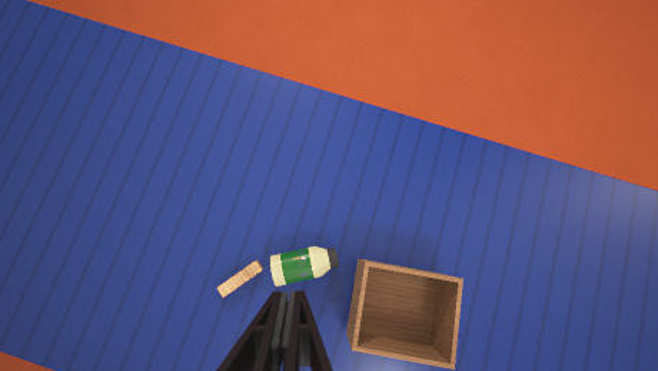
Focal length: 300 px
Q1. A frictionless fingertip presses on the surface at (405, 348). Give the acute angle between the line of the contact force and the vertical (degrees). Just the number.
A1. 89

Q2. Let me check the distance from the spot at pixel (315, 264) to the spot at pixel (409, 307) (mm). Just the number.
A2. 162

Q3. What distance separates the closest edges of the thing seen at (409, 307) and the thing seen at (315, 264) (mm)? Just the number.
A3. 28

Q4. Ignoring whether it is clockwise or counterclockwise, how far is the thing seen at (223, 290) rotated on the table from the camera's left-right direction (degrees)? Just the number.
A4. 36

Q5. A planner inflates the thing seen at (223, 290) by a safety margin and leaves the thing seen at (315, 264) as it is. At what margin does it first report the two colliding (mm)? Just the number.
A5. 18

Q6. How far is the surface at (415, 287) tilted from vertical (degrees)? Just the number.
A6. 90

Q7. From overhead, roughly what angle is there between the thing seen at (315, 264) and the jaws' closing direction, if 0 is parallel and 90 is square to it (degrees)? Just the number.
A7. 11

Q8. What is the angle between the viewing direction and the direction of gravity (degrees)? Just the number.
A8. 11

